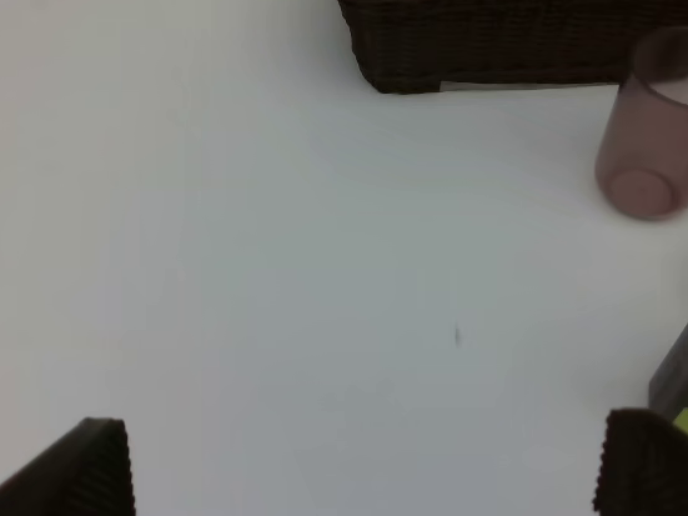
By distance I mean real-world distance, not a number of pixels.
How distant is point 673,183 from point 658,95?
0.066 metres

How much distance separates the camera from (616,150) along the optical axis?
0.472m

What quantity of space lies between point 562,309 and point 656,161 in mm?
102

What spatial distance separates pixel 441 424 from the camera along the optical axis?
41.3 cm

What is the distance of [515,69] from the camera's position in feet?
1.794

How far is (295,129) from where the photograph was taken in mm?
557

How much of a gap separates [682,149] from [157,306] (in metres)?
0.319

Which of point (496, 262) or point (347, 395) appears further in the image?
point (496, 262)

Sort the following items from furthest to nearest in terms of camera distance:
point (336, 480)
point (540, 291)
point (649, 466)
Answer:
point (540, 291) > point (336, 480) > point (649, 466)

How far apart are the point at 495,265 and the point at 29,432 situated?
287mm

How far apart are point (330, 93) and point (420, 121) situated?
0.246 ft

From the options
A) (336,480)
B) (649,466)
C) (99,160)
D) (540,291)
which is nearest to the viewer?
(649,466)

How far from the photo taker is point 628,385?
1.401 feet

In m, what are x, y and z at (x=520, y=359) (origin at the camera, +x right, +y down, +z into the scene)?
(0.101, 0.058, 0.438)

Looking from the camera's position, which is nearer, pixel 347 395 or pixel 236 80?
pixel 347 395

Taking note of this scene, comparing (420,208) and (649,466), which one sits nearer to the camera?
(649,466)

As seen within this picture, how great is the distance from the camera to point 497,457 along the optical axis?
40.2 cm

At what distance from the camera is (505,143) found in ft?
1.787

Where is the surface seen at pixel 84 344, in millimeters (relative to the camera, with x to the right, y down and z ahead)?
(-152, 50, 446)

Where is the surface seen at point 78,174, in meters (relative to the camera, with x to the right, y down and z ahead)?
(-0.186, -0.059, 0.531)

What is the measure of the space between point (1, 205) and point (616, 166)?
403 millimetres

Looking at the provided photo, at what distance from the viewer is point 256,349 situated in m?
0.443

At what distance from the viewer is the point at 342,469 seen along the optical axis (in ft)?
1.307
